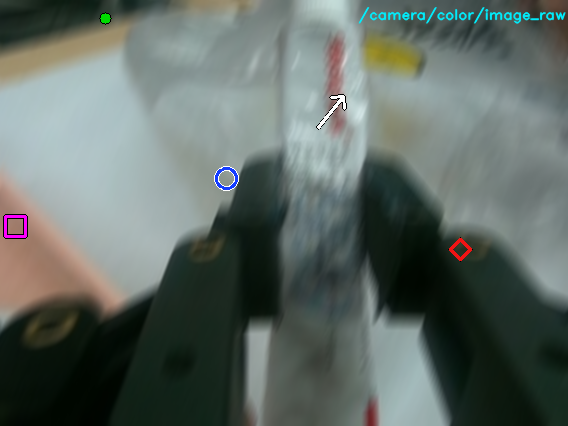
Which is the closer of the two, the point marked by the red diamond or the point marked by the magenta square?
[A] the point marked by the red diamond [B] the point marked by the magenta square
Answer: [A] the point marked by the red diamond
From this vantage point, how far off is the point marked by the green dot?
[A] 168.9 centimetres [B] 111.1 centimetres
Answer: [A] 168.9 centimetres
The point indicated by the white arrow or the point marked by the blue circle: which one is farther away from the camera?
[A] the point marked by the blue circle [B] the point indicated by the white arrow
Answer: [A] the point marked by the blue circle
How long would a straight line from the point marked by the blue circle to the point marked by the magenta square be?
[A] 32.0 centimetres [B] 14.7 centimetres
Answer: [B] 14.7 centimetres
